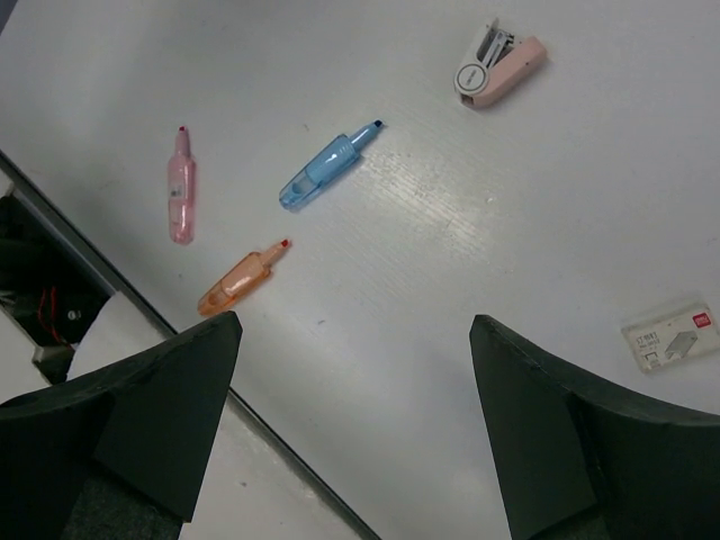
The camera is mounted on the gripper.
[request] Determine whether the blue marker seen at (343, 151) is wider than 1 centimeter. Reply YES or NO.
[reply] YES
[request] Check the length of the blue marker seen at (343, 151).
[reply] ~11.2 centimeters
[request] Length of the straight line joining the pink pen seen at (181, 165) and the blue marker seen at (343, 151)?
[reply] ~17.4 centimeters
